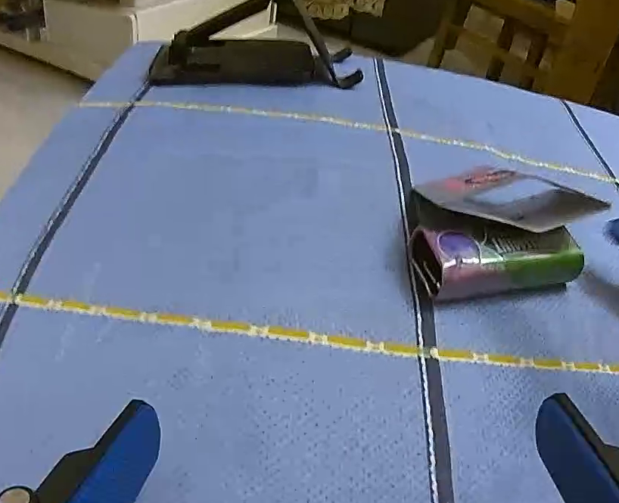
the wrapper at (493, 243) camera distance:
17.8 cm.
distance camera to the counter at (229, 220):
20.1 cm.
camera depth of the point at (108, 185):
21.1 cm.
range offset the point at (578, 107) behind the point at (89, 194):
14.7 cm.
